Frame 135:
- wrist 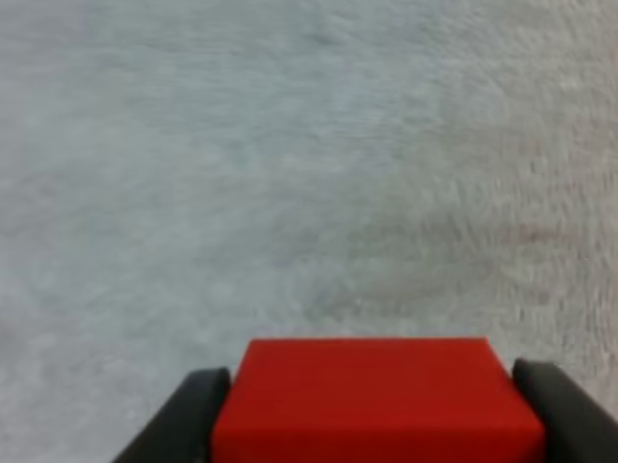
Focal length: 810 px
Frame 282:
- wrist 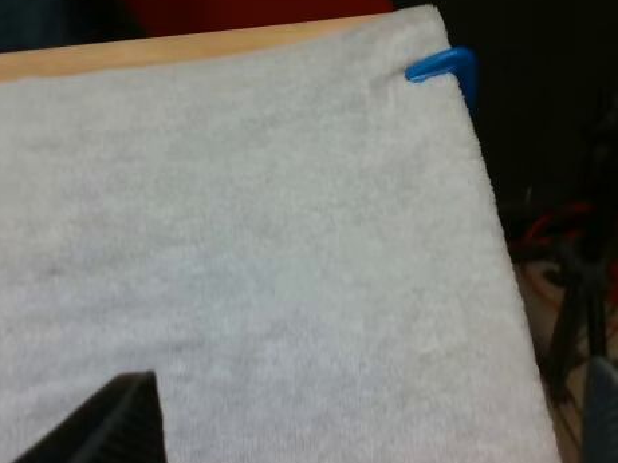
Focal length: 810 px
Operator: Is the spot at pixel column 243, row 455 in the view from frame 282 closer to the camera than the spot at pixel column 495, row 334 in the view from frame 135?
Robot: No.
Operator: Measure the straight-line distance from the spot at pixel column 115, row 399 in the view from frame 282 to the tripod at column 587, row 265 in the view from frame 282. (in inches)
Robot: 36.8 inches.
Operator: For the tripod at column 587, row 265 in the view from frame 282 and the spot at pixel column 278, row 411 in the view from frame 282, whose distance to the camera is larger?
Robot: The tripod at column 587, row 265 in the view from frame 282.
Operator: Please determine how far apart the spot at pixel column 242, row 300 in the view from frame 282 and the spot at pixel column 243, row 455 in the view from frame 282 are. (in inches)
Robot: 4.0 inches.
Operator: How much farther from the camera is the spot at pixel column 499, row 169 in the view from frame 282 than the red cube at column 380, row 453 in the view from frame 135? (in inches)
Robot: 45.2 inches.
